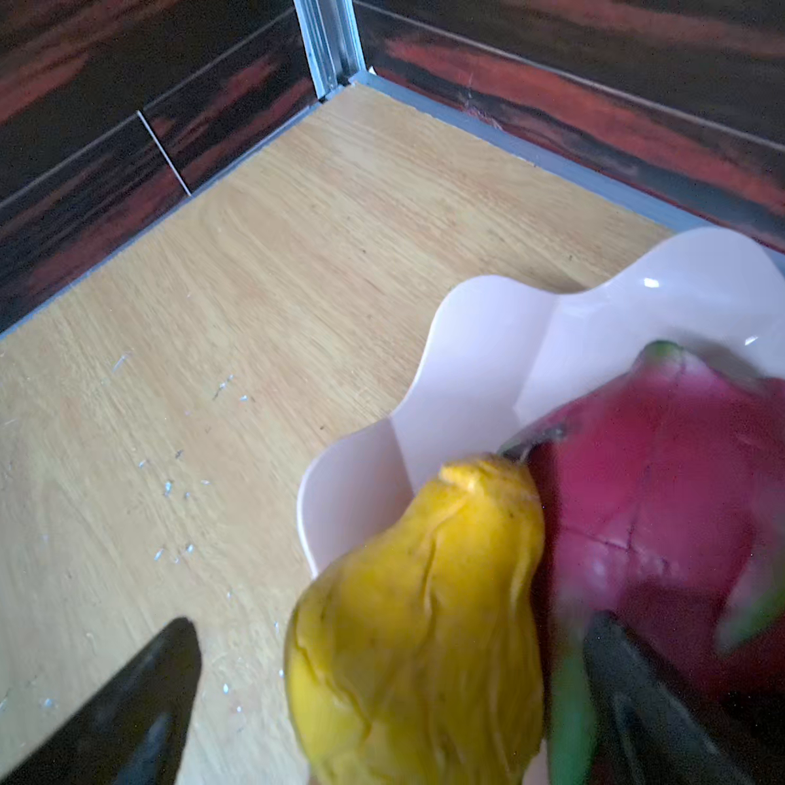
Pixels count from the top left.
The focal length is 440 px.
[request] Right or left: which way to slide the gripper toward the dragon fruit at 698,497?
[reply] right
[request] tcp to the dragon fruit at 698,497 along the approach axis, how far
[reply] 21 mm
